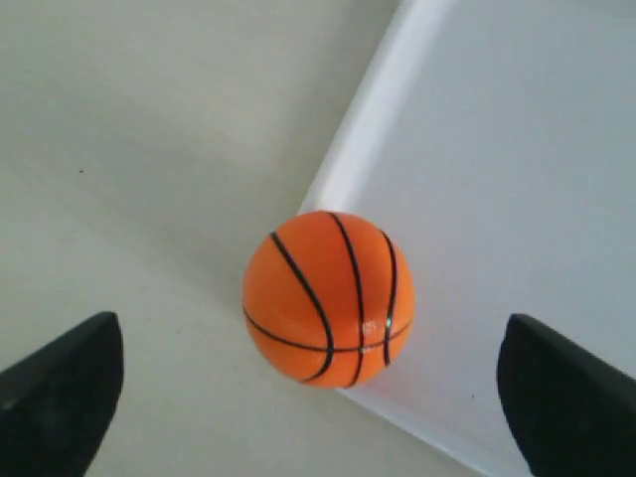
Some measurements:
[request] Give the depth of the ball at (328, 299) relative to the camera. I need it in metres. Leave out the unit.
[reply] 0.142
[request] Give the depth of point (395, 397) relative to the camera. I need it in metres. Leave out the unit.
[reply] 0.186
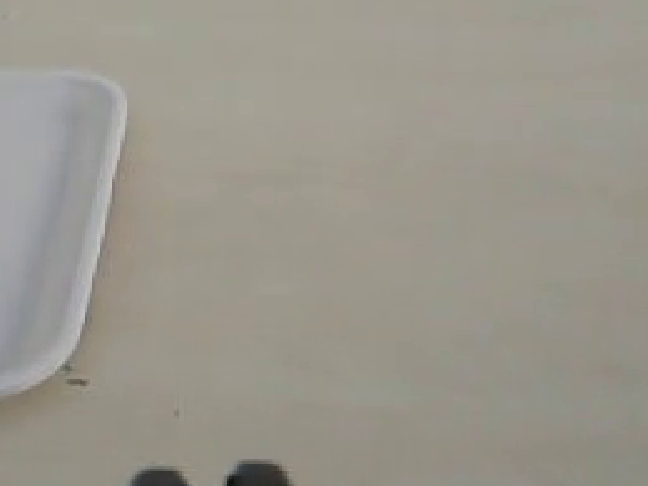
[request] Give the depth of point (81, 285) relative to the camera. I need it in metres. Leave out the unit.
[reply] 0.412
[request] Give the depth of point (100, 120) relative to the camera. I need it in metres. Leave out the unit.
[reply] 0.498
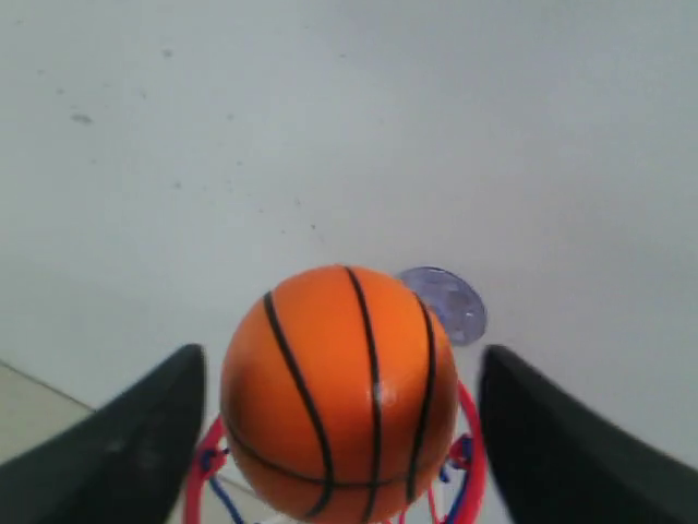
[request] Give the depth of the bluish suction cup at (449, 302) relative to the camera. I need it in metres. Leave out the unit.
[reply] 0.218
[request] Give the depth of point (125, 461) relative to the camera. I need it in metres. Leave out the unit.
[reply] 0.089
